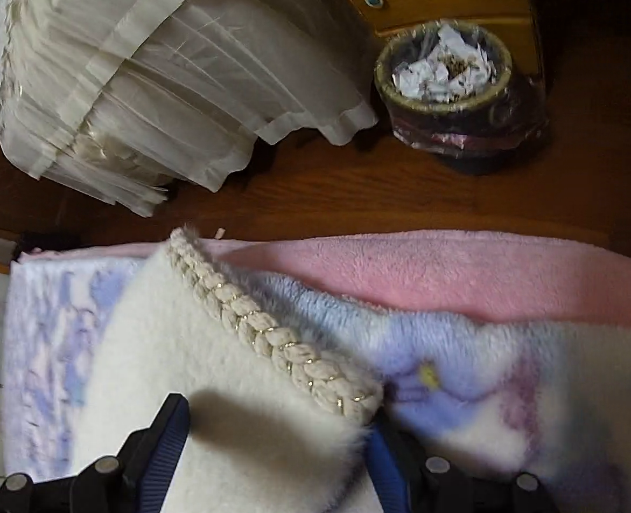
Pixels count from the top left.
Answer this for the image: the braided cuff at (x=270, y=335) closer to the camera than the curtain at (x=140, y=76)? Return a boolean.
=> true
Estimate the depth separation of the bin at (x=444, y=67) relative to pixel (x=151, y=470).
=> Taking pixel (x=151, y=470) as the reference, the bin at (x=444, y=67) is farther away by 0.430 metres.
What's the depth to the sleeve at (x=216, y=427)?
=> The camera is separated from the sleeve at (x=216, y=427) by 0.108 metres.
